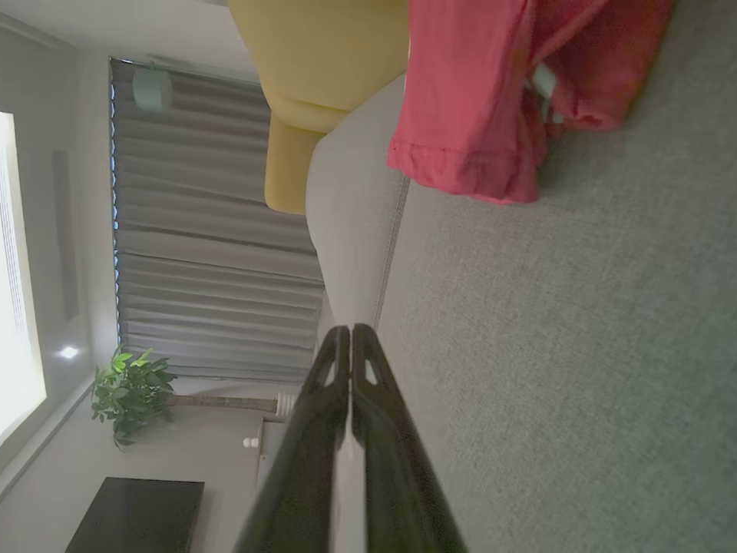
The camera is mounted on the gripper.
which one is more distant point (67, 116) or the garment @ (492, 93)
Answer in a sentence.
My answer is point (67, 116).
which one is more distant point (120, 131) or point (325, 108)
Answer in a sentence.
My answer is point (120, 131).
which one is more distant point (153, 493) or point (166, 268)
Answer in a sentence.
My answer is point (166, 268).
the camera and point (85, 258) more than 2.3 m apart?
Yep
Check whether the distance from the camera to point (242, 242) is below 6 m.
Yep
What's the as-the-crow-flies distance from the garment @ (492, 93) to point (67, 116)? Answer in a sentence.
It comes to 3.90 m.
